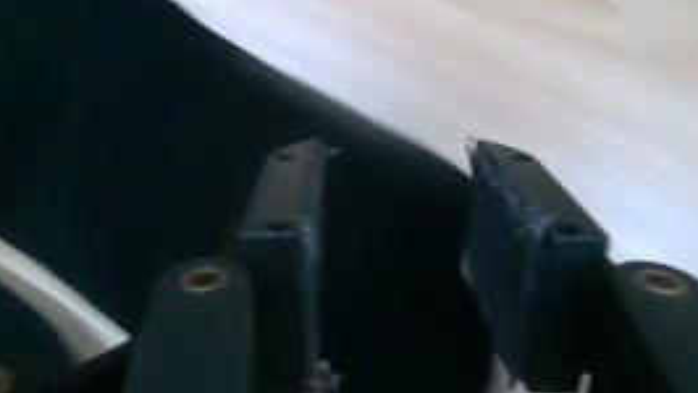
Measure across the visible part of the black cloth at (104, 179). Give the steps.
True size: about 7.9 cm
Endpoints: (43, 260), (214, 35)
Apparent size = sqrt((214 - 43)^2 + (260 - 35)^2) = 283 px
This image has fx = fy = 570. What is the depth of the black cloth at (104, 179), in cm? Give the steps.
Distance = focal length * true size / apparent size = 570 * 7.9 / 283 = 15.9 cm
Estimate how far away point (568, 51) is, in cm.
17.5
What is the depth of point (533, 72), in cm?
17.2
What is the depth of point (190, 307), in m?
0.065
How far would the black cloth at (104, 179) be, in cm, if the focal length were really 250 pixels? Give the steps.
Distance = focal length * true size / apparent size = 250 * 7.9 / 283 = 7.0 cm
